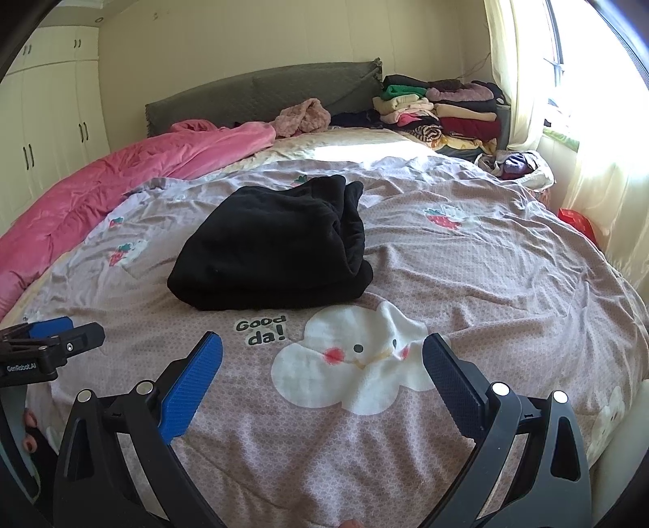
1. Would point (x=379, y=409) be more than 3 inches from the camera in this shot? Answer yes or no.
Yes
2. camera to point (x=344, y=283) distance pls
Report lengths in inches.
Roughly 8.4 inches.
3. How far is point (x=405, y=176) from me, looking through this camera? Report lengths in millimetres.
It's 528 millimetres away.
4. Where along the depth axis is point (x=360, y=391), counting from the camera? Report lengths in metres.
0.151 metres.
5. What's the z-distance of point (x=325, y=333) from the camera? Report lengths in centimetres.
19.8 centimetres from the camera.
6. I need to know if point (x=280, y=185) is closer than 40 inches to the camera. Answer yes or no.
Yes
